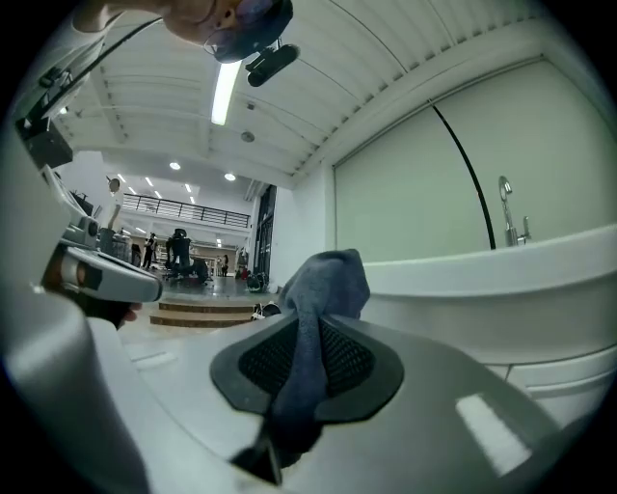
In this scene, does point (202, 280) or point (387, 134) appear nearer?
point (387, 134)

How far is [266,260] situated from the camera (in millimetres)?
4886

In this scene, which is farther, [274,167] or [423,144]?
[274,167]

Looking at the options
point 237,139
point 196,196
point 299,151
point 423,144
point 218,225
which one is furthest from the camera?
point 218,225

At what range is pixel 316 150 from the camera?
2272 millimetres

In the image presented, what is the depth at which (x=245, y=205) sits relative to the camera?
6.45m

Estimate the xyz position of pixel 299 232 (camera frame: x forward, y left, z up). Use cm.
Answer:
(267.7, 21.9, 22.5)

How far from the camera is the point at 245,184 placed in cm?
560.8

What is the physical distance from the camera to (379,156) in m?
1.55

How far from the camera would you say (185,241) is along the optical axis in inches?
93.77

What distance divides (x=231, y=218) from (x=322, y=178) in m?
5.53

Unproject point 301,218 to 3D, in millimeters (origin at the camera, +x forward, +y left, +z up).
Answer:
(2679, 184, 479)

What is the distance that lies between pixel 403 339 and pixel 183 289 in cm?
314.7

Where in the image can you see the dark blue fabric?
[324, 281]

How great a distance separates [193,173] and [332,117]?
493.7cm

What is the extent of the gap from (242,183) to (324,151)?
4.72 m

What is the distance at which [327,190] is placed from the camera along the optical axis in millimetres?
2159

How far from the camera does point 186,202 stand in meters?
4.89
